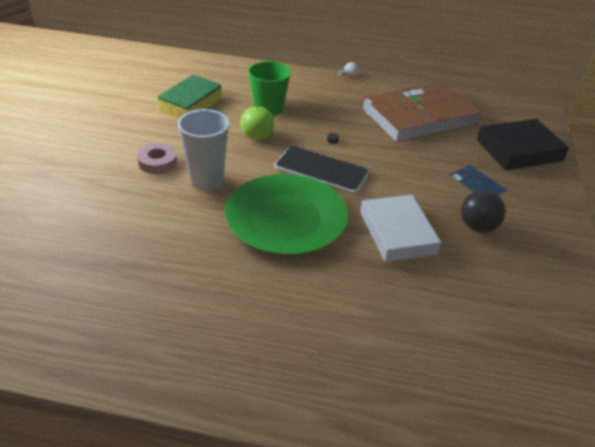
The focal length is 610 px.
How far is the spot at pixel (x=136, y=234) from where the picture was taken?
I'd say 0.912 metres.
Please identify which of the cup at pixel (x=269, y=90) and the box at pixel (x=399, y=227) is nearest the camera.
Going with the box.
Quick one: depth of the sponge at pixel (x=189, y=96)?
It's 1.157 metres away.
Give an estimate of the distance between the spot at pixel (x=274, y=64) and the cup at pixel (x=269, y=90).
About 0.076 metres, straight-line.
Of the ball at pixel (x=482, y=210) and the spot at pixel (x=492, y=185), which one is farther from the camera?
The more distant is the spot at pixel (x=492, y=185).
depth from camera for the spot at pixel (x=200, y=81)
Roughly 1.204 metres.
